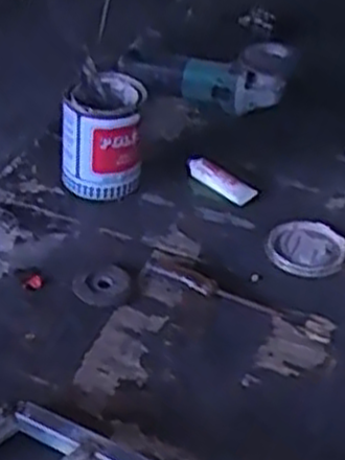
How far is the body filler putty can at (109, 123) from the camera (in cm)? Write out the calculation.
Opposite edges: (106, 71), (96, 201)
Physical span: about 16.8 cm
Apparent span = sqrt((106 - 96)^2 + (201 - 71)^2) = 130 px
Focal length: about 830 px
Distance from the camera = focal length * physical span / apparent span = 830 * 16.8 / 130 = 107.3 cm
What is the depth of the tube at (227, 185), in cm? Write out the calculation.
Opposite edges: (187, 160), (251, 200)
Physical span: about 9.8 cm
Apparent span = sqrt((251 - 187)^2 + (200 - 160)^2) = 75 px
Distance from the camera = focal length * physical span / apparent span = 830 * 9.8 / 75 = 108.5 cm
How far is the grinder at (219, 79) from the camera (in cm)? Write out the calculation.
Opposite edges: (120, 70), (297, 56)
Physical span: about 26.6 cm
Apparent span = sqrt((297 - 120)^2 + (70 - 56)^2) = 178 px
Distance from the camera = focal length * physical span / apparent span = 830 * 26.6 / 178 = 124.0 cm
